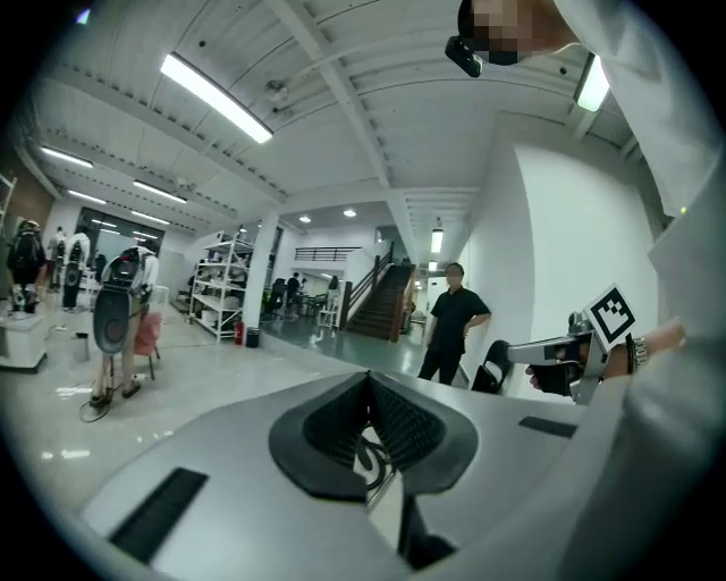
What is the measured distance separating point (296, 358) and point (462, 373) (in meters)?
2.51

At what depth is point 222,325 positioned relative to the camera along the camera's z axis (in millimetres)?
2709

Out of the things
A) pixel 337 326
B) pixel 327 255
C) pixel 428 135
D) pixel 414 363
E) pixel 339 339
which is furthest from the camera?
pixel 327 255

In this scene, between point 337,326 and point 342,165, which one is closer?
point 342,165

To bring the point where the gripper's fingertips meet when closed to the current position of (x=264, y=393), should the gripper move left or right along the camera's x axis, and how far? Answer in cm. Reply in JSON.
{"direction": "left", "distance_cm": 110.4}

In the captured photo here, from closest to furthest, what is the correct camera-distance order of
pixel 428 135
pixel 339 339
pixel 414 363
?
pixel 428 135 < pixel 414 363 < pixel 339 339

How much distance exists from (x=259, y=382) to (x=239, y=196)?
3578 mm

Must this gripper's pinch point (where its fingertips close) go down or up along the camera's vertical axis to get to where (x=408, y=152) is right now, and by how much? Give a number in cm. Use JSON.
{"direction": "up", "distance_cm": 165.2}

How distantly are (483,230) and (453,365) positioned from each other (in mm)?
1668

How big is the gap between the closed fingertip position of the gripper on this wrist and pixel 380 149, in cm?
229.1

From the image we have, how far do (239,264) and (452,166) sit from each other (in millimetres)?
3773

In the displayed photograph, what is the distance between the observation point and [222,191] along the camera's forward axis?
2638mm

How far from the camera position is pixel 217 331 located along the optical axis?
98.45 inches

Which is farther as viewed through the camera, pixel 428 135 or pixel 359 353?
pixel 359 353

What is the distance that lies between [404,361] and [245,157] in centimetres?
393.6

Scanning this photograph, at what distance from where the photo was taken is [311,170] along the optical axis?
2210 millimetres

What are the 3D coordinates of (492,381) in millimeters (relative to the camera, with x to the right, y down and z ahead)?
(848, 628, 910)

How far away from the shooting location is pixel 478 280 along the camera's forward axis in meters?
2.08

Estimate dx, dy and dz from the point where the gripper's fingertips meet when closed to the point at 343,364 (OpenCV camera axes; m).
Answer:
(-0.321, 1.002, 2.120)

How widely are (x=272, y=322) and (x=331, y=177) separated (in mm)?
3442

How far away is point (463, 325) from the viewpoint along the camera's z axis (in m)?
1.56

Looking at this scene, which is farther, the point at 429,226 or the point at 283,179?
the point at 429,226

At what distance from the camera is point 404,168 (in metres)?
1.96

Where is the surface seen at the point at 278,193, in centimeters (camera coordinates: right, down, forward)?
(-162.7, -176.4, 276.0)

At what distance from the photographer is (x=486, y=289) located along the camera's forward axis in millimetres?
1716

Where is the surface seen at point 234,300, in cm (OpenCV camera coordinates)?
(-250.4, 23.0, 279.8)

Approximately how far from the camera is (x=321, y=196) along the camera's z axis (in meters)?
2.64
